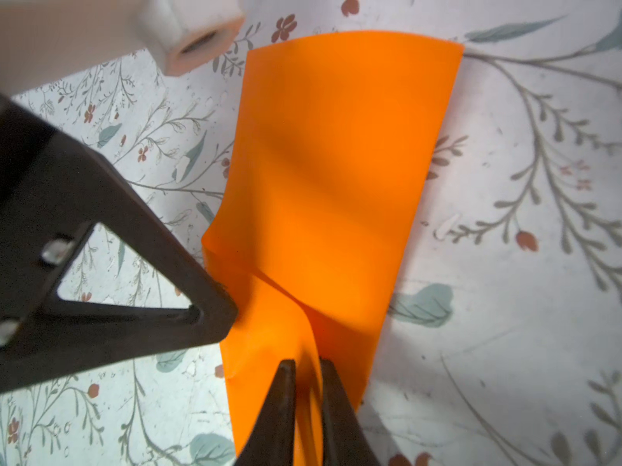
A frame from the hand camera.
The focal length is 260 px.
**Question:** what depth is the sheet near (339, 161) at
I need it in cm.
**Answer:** 10.9

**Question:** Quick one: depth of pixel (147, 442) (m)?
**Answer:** 0.131

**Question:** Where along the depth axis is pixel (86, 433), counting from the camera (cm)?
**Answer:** 15.2

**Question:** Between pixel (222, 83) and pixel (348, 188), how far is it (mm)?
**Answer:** 113

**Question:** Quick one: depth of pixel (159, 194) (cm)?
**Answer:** 16.6

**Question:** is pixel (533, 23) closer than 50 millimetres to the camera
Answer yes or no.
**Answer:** No

